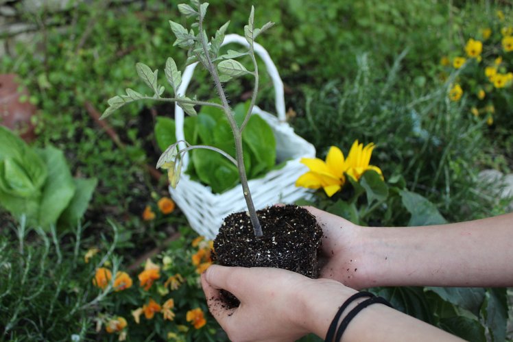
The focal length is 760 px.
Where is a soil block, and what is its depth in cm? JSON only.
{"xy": [275, 242], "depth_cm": 74.4}
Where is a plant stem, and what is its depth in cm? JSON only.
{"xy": [236, 136], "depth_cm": 71.2}
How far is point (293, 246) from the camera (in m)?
0.739
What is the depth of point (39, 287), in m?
0.884
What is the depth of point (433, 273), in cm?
75.8
